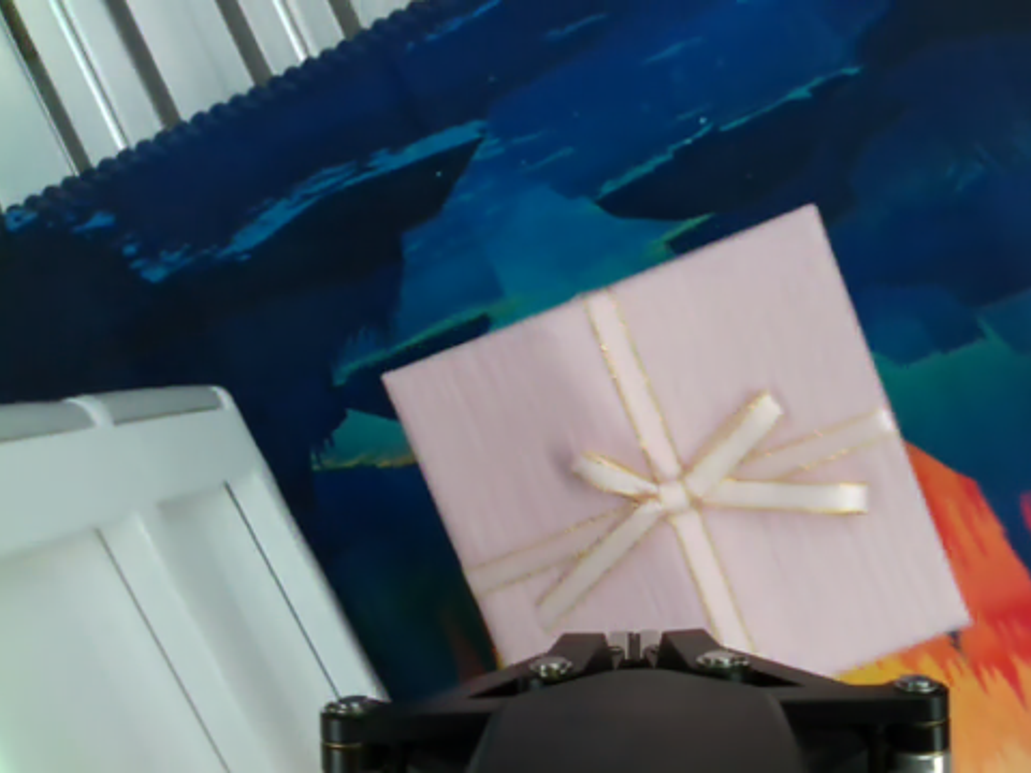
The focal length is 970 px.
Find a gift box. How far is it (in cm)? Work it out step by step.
Pixel: (656, 439)
Edges: (469, 582), (890, 414)
Size in pixels = √((890 - 469)² + (582 - 414)²) = 453 px
True size ≈ 14.4 cm
Depth = focal length × true size / size in pixels = 970 × 14.4 / 453 = 30.8 cm
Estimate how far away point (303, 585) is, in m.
0.38
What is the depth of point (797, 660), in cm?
30.3
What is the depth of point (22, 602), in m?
0.24
